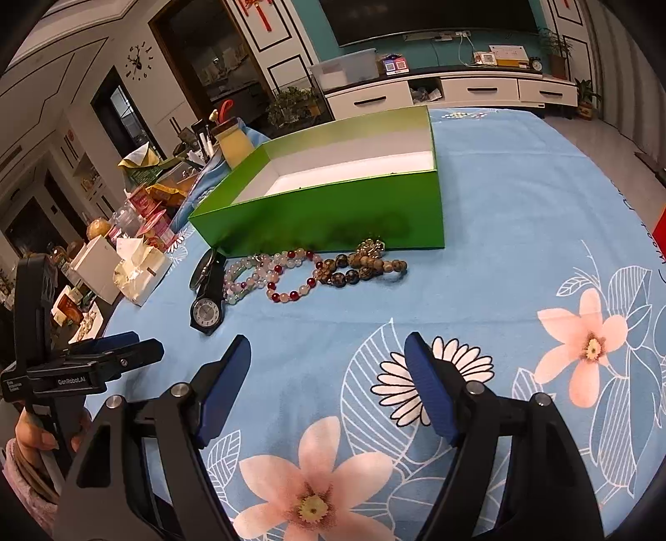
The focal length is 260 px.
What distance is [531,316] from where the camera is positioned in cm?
13.3

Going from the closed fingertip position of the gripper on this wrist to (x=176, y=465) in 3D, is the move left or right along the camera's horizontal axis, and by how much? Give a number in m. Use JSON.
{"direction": "left", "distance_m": 0.040}

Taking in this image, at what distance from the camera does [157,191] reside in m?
0.461

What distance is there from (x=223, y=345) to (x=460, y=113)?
57.1 cm

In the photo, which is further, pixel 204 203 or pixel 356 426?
pixel 204 203

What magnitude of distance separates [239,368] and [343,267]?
0.473 feet

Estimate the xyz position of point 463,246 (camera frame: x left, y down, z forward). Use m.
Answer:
(-0.114, -0.021, 0.195)

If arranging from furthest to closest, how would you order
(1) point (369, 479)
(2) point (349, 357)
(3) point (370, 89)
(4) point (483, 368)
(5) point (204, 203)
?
(3) point (370, 89) > (5) point (204, 203) > (2) point (349, 357) > (4) point (483, 368) > (1) point (369, 479)

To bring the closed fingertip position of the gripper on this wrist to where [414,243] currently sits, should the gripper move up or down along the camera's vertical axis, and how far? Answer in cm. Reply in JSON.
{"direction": "up", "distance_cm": 6.0}

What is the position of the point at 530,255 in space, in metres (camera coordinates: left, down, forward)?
(-0.164, -0.012, 0.162)

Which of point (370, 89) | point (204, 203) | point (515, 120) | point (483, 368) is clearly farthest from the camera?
point (370, 89)

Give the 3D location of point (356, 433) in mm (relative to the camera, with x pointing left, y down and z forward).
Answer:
(-16, 97, 131)

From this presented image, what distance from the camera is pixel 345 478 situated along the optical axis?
11.2cm

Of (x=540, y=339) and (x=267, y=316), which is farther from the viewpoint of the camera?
(x=267, y=316)

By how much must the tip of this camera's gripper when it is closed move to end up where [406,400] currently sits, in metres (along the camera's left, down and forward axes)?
(-0.045, 0.041, 0.005)

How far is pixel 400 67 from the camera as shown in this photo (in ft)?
4.289

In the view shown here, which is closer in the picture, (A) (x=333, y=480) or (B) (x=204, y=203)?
(A) (x=333, y=480)

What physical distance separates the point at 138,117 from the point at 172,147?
0.710 meters

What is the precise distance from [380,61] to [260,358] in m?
1.986

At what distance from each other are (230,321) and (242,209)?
0.109 meters

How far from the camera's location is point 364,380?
0.501 feet

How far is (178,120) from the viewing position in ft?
6.849

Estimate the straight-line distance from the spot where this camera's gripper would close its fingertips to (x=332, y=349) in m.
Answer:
0.051

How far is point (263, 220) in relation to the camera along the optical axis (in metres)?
0.236

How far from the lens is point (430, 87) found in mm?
1389

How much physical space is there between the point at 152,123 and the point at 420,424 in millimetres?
3472

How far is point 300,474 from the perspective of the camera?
0.121m
